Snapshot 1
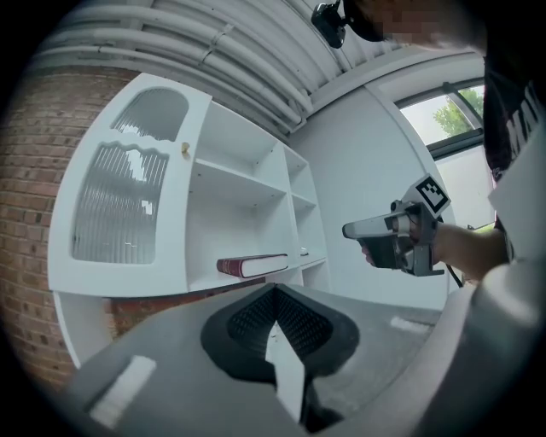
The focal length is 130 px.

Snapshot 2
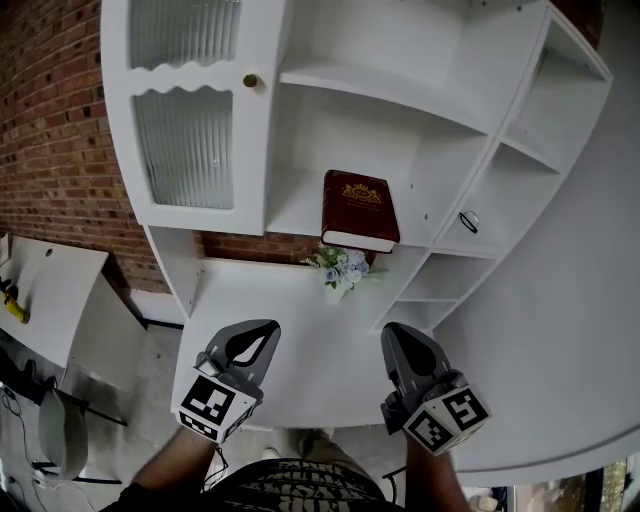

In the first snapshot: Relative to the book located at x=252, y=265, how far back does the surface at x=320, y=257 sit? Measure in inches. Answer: Around 13.7 in
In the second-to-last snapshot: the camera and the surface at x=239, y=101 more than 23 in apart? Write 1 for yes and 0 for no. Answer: 1
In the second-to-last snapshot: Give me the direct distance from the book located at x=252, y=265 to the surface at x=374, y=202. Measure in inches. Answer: Around 35.1 in
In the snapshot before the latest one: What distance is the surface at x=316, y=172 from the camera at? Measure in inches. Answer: Around 42.7 in
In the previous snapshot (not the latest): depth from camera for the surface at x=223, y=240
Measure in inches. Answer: Around 21.1 in
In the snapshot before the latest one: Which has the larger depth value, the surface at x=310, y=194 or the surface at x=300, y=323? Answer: The surface at x=310, y=194
